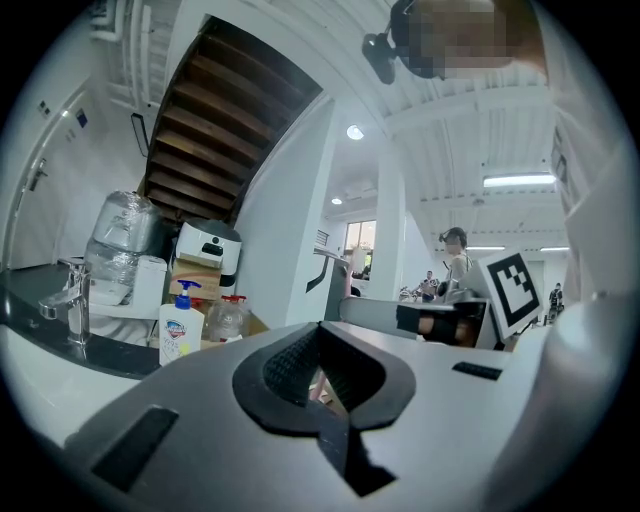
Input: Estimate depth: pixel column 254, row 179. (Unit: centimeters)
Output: The camera is 198.9 centimeters from pixel column 254, row 179.
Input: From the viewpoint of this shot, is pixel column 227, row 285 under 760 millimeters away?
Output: Nope
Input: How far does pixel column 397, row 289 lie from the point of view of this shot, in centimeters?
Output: Close to 118.0 centimeters.
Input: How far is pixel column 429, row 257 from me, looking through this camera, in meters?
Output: Estimated at 4.913 meters.
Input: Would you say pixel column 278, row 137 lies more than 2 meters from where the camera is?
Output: Nope
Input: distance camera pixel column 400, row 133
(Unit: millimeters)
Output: Somewhere near 1361 millimeters.
